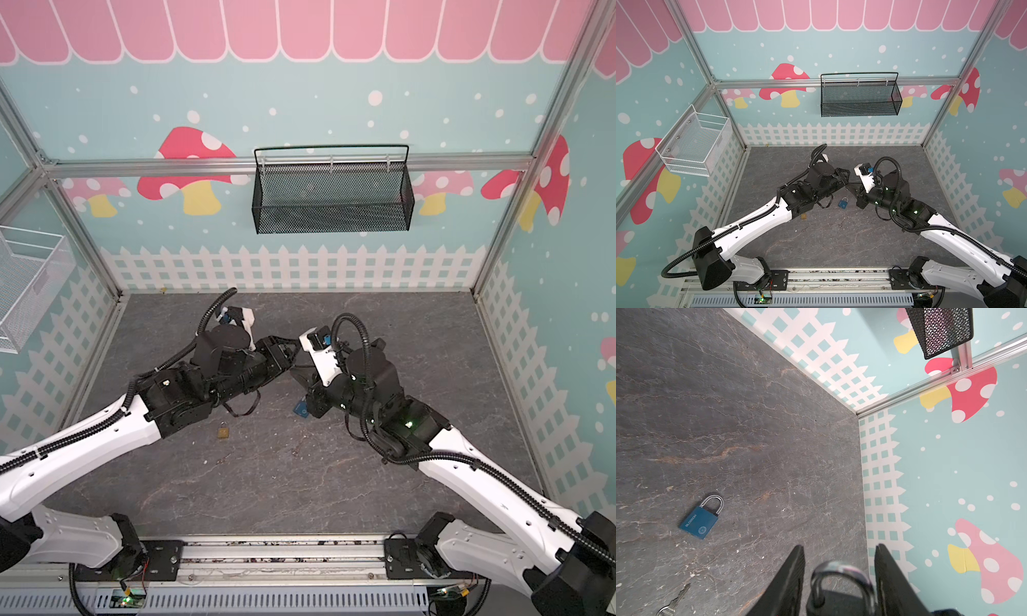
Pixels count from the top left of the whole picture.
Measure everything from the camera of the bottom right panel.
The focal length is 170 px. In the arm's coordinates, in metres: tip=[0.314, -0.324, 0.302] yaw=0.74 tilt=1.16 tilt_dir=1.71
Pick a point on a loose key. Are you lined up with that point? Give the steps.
Loose key: at (674, 602)
Spot straight below the gripper: (681, 542)
Gap right in the picture: about 0.012 m, ignoring height (the point only appears left of the landing spot because of the viewpoint)
Gap up in the picture: about -0.071 m
Picture right, in the arm's axes = (cos(yaw), sin(yaw)) = (cos(0.74), sin(0.74)) = (0.738, 0.674)
Picture up, in the arm's axes = (-sin(yaw), cos(yaw)) = (-0.674, 0.738)
Move = gap right * picture right + gap up * picture up = 0.012 * (0.738, 0.674) + (-0.071) * (-0.674, 0.738) = (0.057, -0.044) m
New position = tip + move = (0.314, -0.324) + (0.057, -0.044) = (0.371, -0.368) m
Distance to move = sqrt(0.057^2 + (-0.044)^2) = 0.072 m
Lined up (within 0.02 m)? 0.072 >= 0.02, so no
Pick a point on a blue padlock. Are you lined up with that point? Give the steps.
Blue padlock: at (701, 518)
Spot straight below the gripper: (681, 542)
Gap right in the picture: about 0.012 m
Gap up in the picture: about 0.031 m
Picture right, in the arm's axes = (cos(yaw), sin(yaw)) = (cos(0.74), sin(0.74)) = (0.738, 0.674)
Picture up, in the arm's axes = (-sin(yaw), cos(yaw)) = (-0.674, 0.738)
Move = gap right * picture right + gap up * picture up = 0.012 * (0.738, 0.674) + 0.031 * (-0.674, 0.738) = (-0.012, 0.031) m
New position = tip + move = (0.314, -0.324) + (-0.012, 0.031) = (0.302, -0.293) m
Distance to move = sqrt((-0.012)^2 + 0.031^2) = 0.033 m
Lined up (within 0.02 m)? 0.033 >= 0.02, so no
